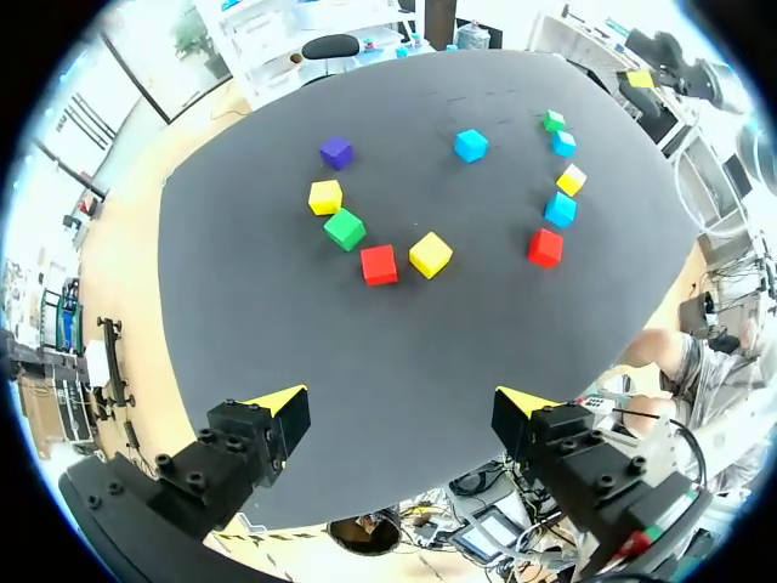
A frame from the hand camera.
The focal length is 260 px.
Q1. If the image is rotated 180 degrees, which side of the green cube at pixel (346, 230) does the blue cube at pixel (470, 146) end up on: right or left?
A1. left

Q2. Reading the picture as a north-up map, is the purple cube at pixel (335, 151) further south than the red cube at pixel (379, 266)?
A2. no

